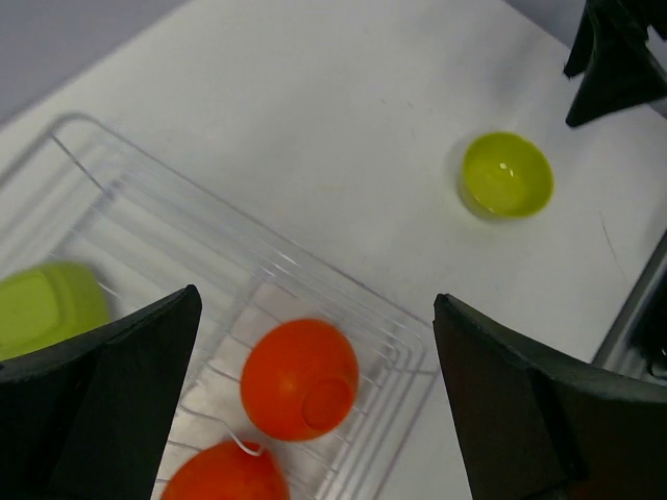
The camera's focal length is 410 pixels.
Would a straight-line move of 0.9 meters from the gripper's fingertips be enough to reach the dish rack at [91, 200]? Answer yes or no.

yes

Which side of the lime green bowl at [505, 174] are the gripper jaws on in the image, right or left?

left

